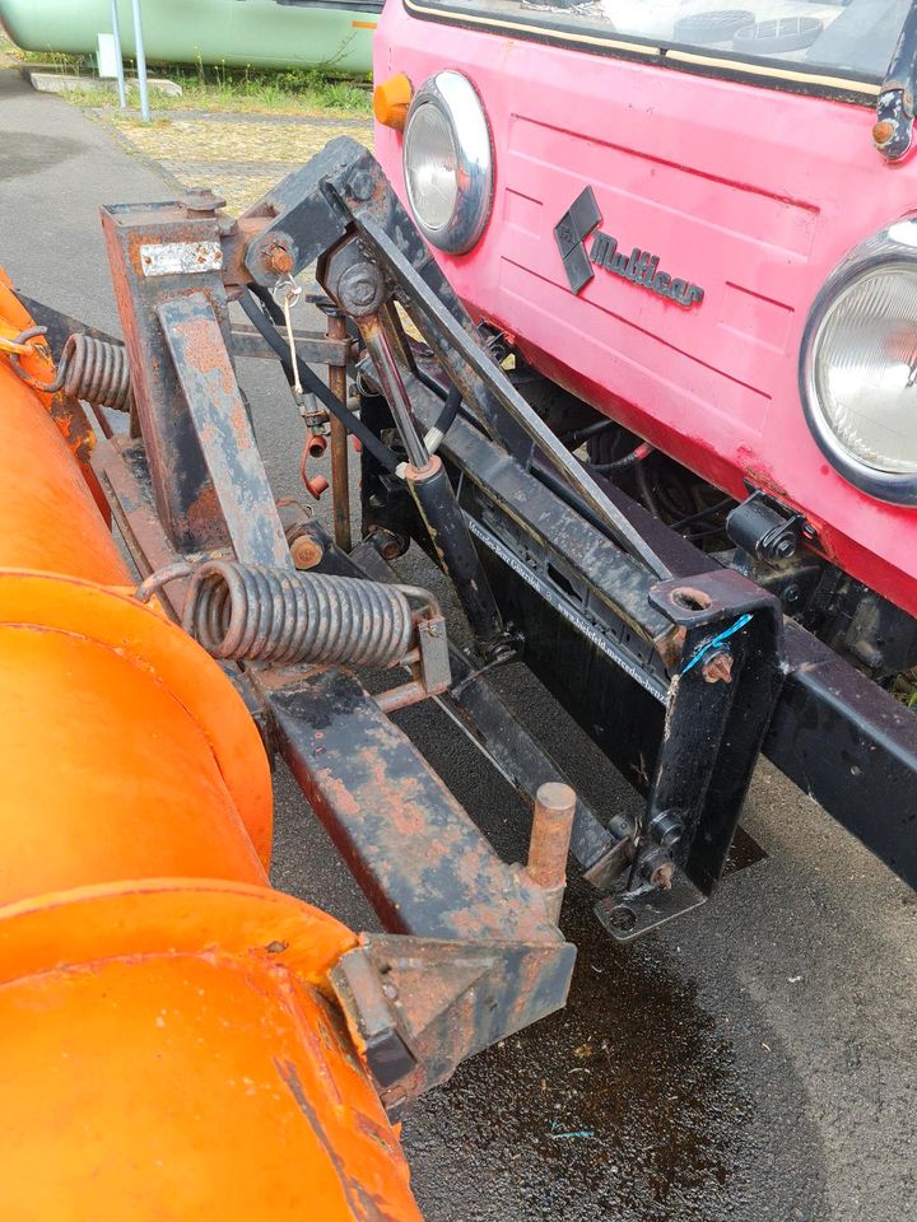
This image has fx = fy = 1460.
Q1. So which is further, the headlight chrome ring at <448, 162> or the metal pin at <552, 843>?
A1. headlight chrome ring

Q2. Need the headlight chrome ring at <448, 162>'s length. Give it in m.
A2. 0.22

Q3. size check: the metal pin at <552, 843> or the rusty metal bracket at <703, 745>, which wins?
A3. rusty metal bracket

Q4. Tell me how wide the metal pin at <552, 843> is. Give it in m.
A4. 0.03

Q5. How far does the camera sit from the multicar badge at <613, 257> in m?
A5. 1.58

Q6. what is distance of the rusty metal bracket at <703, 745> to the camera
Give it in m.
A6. 1.45

